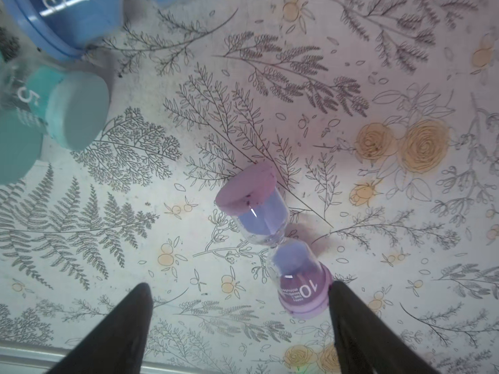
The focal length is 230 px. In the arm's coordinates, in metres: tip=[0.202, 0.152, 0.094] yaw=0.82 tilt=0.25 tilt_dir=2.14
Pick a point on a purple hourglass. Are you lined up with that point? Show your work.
Purple hourglass: at (248, 198)
Spot straight below the gripper: (234, 225)
Gap right in the picture ~ 0.007 m
Gap up in the picture ~ 0.025 m
Picture right, in the arm's axes = (cos(yaw), sin(yaw)) = (cos(0.82), sin(0.82)) = (0.682, 0.731)
Picture up, in the arm's axes = (-sin(yaw), cos(yaw)) = (-0.731, 0.682)
Move = gap right * picture right + gap up * picture up = 0.007 * (0.682, 0.731) + 0.025 * (-0.731, 0.682) = (-0.014, 0.022) m
Goal = tip + move = (0.202, 0.152) + (-0.014, 0.022) = (0.188, 0.174) m
Distance to move = sqrt((-0.014)**2 + 0.022**2) = 0.026 m
Lined up (within 0.02 m)? 0.026 >= 0.02, so no
